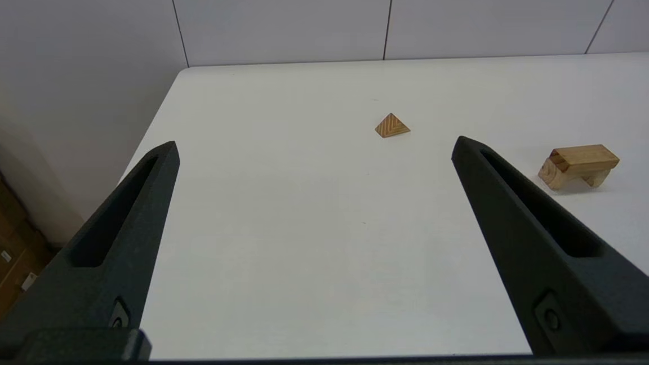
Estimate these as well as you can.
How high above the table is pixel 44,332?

Its height is 10.4 inches.

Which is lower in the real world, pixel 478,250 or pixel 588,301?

It's pixel 478,250.

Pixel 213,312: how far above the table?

Its height is 0.0 inches.

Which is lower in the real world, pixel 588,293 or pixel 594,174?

It's pixel 594,174.

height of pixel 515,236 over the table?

Its height is 9.7 inches.

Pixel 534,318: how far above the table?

It's 9.4 inches up.

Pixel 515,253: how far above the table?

It's 9.6 inches up.

